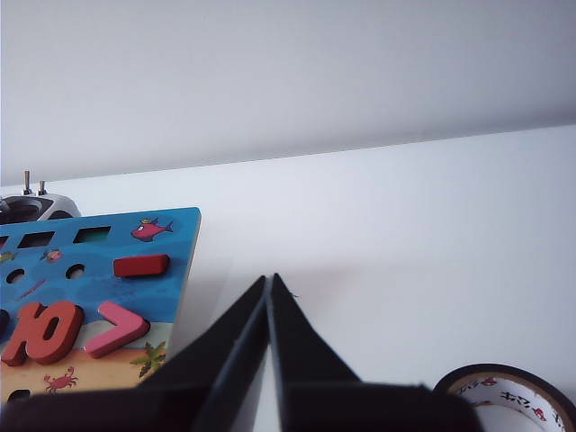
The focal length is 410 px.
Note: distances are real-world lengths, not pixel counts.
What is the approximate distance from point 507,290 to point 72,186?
1.871 feet

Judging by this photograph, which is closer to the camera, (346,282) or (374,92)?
(346,282)

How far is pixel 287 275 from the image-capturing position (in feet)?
1.055

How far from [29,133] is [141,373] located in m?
0.522

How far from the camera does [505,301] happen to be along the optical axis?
0.855 feet

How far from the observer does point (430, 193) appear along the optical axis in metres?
0.399

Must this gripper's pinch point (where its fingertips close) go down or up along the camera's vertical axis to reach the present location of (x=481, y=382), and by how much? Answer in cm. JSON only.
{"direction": "down", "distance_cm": 5.5}

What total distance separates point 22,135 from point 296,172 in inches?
16.37

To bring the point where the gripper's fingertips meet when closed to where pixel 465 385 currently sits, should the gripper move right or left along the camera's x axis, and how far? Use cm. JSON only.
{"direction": "right", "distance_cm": 8.9}

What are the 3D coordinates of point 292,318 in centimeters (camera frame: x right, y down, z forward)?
(0.0, 2.6, 10.6)

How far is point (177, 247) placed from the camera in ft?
0.921

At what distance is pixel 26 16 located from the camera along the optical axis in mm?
510

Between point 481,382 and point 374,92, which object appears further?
point 374,92

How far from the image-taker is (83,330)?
24.5 cm

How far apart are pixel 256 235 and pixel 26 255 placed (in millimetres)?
181

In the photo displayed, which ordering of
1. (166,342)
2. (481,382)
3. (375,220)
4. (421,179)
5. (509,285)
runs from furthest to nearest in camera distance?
(421,179) → (375,220) → (509,285) → (166,342) → (481,382)

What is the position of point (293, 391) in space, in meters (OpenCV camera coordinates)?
(0.000, 0.026, 0.061)

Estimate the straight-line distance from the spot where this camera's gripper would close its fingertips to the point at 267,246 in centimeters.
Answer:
22.8

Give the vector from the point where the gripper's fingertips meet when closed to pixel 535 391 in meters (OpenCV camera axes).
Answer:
(0.116, 0.054, 0.046)

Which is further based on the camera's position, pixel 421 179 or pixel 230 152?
pixel 230 152

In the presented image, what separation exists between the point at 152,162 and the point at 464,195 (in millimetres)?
437

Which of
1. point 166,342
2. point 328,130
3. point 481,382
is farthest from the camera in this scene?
point 328,130

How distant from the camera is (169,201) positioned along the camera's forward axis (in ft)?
1.608

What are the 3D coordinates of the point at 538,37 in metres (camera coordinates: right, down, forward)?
(0.286, -0.209, 0.480)

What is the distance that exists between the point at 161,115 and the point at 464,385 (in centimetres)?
50.9

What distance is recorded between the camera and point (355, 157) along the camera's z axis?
51.7 centimetres

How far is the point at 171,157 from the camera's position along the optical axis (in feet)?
1.979
